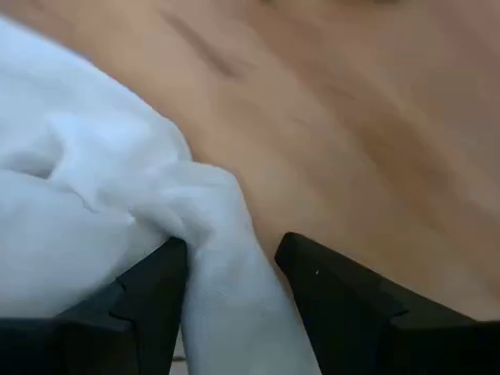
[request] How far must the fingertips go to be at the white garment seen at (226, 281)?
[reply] 0.5 inches
